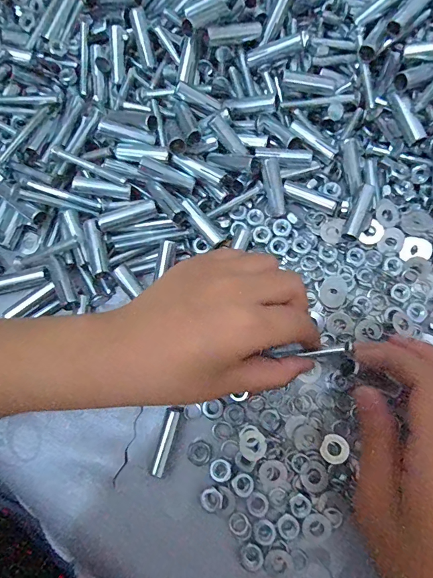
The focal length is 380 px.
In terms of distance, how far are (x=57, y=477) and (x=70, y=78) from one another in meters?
0.288

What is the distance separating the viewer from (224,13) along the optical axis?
271mm

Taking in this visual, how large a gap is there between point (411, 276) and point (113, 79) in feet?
0.867

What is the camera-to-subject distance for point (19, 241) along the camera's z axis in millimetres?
270

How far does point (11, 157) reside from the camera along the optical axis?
0.273 m

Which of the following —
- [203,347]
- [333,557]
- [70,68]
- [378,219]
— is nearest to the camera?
[203,347]

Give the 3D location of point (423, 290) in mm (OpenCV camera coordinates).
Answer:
(138, 1, 252)

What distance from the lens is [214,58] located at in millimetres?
277

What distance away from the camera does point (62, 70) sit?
0.967ft

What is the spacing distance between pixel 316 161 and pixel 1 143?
0.767 feet

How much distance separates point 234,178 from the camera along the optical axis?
0.856ft

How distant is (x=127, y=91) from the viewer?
294mm

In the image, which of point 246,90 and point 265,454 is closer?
point 265,454

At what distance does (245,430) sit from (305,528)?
0.063 m

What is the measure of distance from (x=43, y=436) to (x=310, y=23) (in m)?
0.338

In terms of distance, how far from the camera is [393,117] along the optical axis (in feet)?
0.847

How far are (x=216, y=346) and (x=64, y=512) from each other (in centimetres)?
14.9

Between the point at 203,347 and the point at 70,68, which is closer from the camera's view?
the point at 203,347

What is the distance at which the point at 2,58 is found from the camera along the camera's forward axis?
270 mm

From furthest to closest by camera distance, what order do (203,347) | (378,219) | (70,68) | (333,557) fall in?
(70,68)
(378,219)
(333,557)
(203,347)

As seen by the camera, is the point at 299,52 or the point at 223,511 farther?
the point at 299,52

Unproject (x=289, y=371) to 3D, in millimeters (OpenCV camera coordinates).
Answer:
(44, 50, 227)

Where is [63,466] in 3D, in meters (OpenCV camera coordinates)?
(-0.094, 0.109, 0.232)
